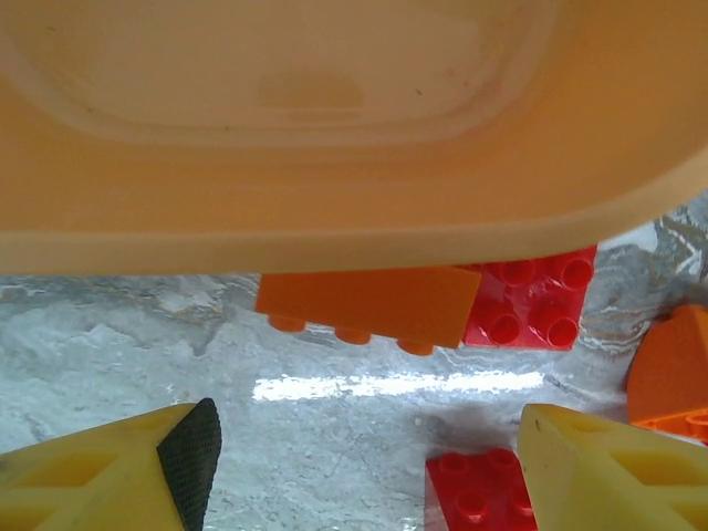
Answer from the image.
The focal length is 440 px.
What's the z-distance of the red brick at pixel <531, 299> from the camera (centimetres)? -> 11.3
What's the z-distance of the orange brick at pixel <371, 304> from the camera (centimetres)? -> 9.6
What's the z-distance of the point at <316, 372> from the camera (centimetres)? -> 13.4
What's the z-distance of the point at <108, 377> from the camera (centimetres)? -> 12.7
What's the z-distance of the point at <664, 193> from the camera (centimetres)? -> 5.8
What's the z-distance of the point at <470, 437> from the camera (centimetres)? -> 14.6
